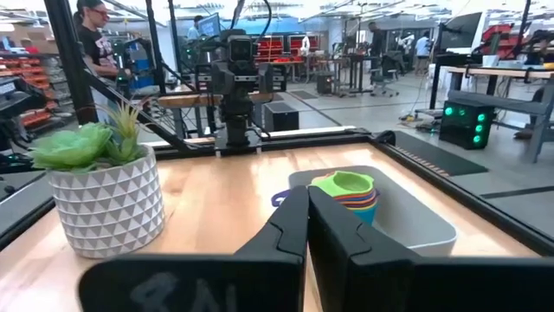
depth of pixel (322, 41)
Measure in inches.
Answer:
223.4 inches
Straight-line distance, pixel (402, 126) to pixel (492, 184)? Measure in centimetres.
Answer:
196.1 centimetres
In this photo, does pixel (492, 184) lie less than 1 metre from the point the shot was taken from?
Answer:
no
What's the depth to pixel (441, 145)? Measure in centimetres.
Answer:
343.9 centimetres
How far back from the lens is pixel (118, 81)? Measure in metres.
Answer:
1.890 metres
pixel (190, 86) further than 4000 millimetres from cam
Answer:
no
